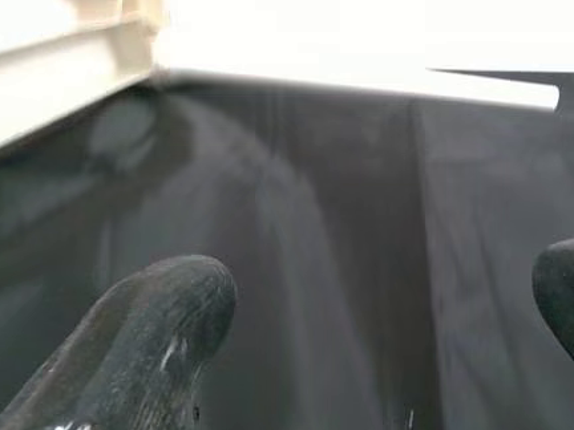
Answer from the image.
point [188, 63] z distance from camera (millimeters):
507
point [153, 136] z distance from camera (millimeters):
371
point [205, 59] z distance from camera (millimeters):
509
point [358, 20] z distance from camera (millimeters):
549
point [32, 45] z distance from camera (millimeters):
354
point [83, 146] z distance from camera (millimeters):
352
